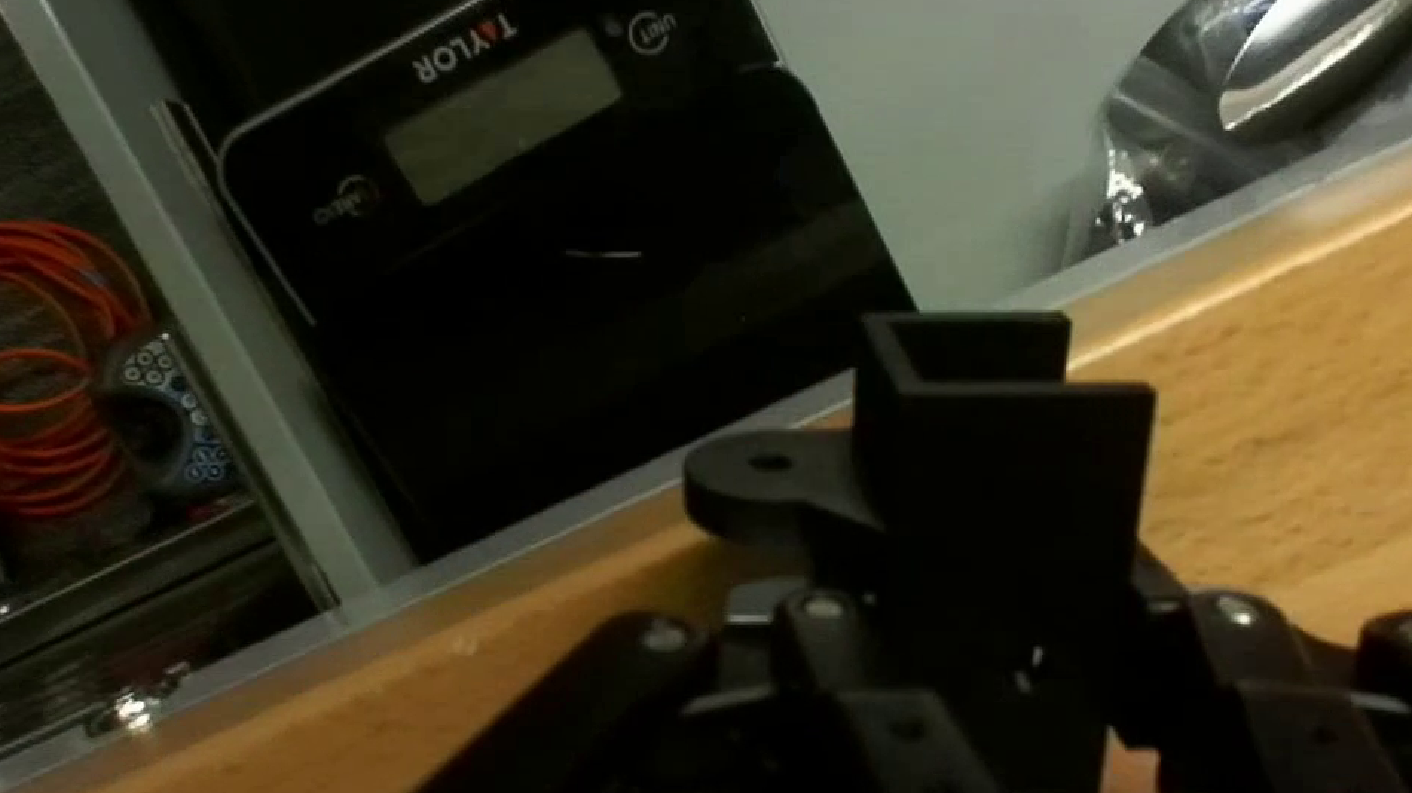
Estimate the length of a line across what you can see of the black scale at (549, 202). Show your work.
Real span: about 15.1 cm
Edges: (318, 369), (811, 100)
Span in pixels = sqrt((811 - 318)^2 + (369 - 100)^2) = 562 px
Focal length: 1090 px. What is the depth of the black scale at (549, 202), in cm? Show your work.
Distance = focal length * real span / span in pixels = 1090 * 15.1 / 562 = 29.3 cm
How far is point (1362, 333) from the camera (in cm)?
19.0
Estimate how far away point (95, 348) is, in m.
1.109
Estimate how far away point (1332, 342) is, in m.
0.190
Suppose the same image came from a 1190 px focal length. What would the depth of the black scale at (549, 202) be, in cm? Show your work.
Distance = focal length * real span / span in pixels = 1190 * 15.1 / 562 = 32.0 cm
